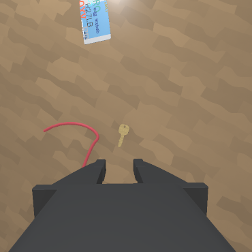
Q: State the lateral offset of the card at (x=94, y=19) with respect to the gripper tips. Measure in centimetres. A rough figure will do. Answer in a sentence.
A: My estimate is 5 centimetres left.
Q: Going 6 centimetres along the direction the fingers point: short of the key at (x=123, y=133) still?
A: yes
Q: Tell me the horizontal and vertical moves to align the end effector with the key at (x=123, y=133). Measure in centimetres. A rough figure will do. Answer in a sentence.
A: Slide 1 centimetre right and 2 centimetres up.
